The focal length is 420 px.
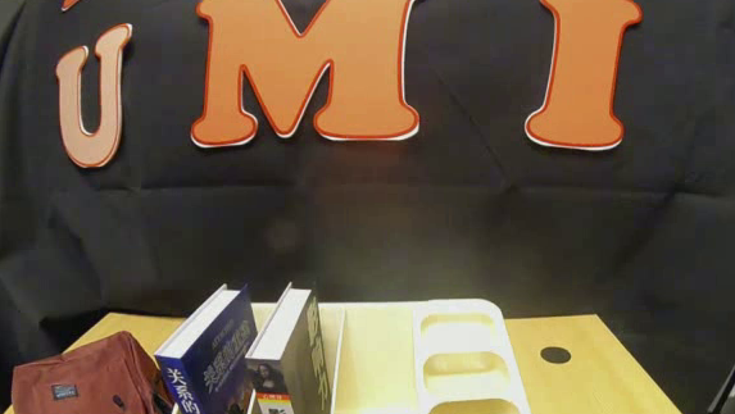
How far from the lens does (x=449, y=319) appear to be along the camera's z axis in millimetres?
449

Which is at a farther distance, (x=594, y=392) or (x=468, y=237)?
(x=468, y=237)

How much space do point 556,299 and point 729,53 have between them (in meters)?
0.638

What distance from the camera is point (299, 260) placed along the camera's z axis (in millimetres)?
689

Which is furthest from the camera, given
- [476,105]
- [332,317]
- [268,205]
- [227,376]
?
[268,205]

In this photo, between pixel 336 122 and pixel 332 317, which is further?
pixel 336 122

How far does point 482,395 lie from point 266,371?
0.650 feet

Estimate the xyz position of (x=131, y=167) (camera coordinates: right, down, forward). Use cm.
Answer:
(-43.5, -9.9, 65.3)

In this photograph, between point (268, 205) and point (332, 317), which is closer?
point (332, 317)

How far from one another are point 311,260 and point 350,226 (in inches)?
4.03

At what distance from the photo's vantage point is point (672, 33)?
0.479m

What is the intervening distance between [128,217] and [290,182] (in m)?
0.348

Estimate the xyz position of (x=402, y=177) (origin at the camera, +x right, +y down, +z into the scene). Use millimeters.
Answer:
(50, -50, 612)

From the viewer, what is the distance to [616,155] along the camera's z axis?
56.1cm

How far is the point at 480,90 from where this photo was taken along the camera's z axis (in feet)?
1.815

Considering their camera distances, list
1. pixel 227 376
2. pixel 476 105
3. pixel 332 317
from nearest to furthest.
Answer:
pixel 227 376, pixel 332 317, pixel 476 105

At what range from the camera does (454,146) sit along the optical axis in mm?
585

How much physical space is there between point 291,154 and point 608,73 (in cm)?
49.6

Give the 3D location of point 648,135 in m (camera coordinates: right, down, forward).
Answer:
(0.436, -0.152, 0.541)

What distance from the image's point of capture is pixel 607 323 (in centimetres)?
68.7

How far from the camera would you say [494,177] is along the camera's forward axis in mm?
598

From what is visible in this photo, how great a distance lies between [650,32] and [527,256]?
490 millimetres

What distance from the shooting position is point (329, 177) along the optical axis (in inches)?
24.49
